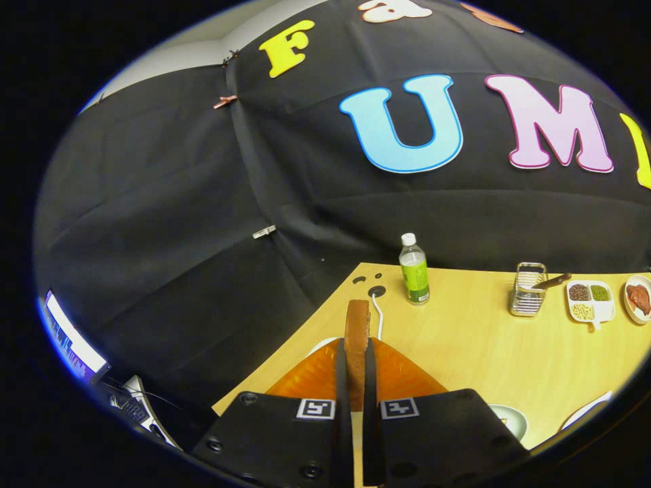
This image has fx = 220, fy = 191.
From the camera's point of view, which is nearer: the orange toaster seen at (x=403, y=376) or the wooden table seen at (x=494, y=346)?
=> orange toaster
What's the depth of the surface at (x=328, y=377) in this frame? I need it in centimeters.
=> 9.1
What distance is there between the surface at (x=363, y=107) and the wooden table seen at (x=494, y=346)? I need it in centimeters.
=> 76.4
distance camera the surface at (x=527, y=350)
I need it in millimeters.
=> 245
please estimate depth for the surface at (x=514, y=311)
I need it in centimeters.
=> 34.0
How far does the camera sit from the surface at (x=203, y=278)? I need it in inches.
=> 28.4
